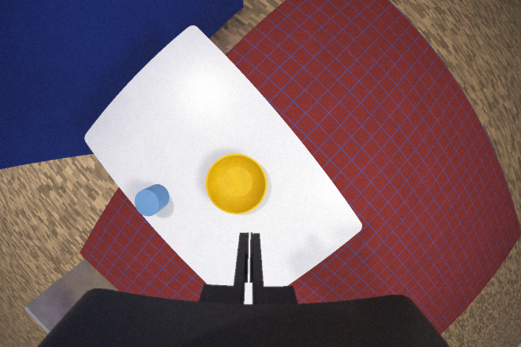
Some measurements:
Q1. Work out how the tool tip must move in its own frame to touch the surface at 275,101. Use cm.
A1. Right 4.4 centimeters, up 12.5 centimeters, forward 30.1 centimeters

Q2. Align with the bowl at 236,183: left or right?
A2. Left

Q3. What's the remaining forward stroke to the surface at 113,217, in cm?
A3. About 30.3 centimeters

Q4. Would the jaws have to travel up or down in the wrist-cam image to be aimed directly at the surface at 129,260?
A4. Down

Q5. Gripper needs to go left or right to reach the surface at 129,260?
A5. Left

